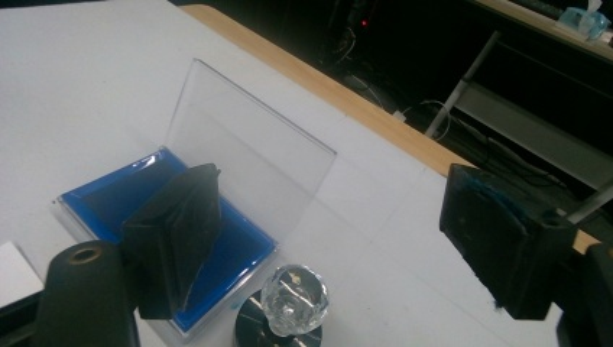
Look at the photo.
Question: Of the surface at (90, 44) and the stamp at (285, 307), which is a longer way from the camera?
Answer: surface at (90, 44)

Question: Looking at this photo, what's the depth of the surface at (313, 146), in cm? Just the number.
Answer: 21.3

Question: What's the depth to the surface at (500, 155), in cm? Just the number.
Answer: 168.3

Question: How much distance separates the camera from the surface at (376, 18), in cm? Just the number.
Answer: 178.0

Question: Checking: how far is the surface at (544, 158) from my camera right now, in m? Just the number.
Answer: 1.408

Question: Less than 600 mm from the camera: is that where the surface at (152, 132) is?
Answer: yes

